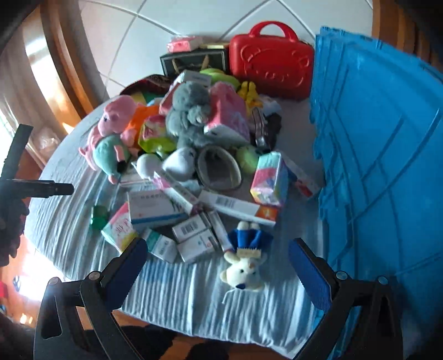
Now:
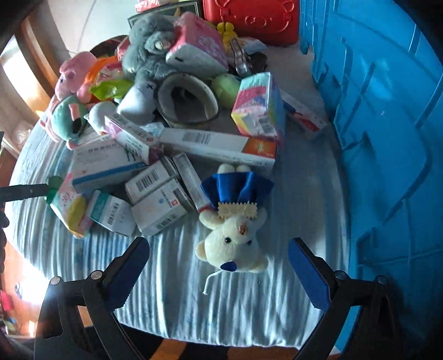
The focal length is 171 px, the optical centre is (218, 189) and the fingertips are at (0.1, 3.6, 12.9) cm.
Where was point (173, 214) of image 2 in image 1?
[206, 252]
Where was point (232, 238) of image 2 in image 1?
[244, 270]
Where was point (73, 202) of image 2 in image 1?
[128, 234]
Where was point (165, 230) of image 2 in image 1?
[198, 261]
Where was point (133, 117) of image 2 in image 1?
[177, 175]
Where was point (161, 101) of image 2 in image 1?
[199, 167]
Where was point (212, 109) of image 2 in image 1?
[236, 180]
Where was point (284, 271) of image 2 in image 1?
[275, 293]
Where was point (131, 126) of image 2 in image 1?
[177, 186]
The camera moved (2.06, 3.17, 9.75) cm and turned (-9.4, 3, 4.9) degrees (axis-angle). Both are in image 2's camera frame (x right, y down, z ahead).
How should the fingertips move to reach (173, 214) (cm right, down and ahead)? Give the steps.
Match in image 1: (206, 252)
Lens distortion: small
Corrected for the turn = (206, 252) rotated by (9.4, -3, -4.9) degrees = (202, 223)
Parallax in x = 202 - 173 = 29 px
Pixels from centre = 202 - 218 = -16 px
Depth = (focal length · move right - pixels from centre · move ahead) / parallax = (171 · 2.06 - (-16) · 9.75) / 29 = (352.26 - (-156)) / 29 = 508.26 / 29 = 17.5 cm
Right of the camera = (x - centre x) · depth / focal length = (173 - 218) · 17.5 / 171 = -4.6 cm
Down from the camera = (y - centre y) · depth / focal length = (214 - 189) · 17.5 / 171 = 2.6 cm
From the fingertips = (right, down, depth) - fingertips = (-4.6, 2.6, 17.5) - (0.1, 3.6, 12.9) = (-4.7, -1.0, 4.6) cm
Is that point where the fingertips would close? no
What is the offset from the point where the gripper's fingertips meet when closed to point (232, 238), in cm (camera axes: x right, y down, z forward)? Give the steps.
Match in image 1: (244, 270)
Lens distortion: small
Corrected for the turn = (244, 270) rotated by (9.4, -3, -4.9) degrees = (239, 236)
Parallax in x = 239 - 232 = 7 px, too small to triangulate
Depth by eye ≈ 13.3 cm
Right of the camera ≈ 1.1 cm
Down from the camera ≈ 4.0 cm
From the fingertips = (right, down, depth) - fingertips = (1.1, 4.0, 13.3) - (0.1, 3.6, 12.9) = (1.0, 0.4, 0.4) cm
Is that point where the fingertips would close? yes
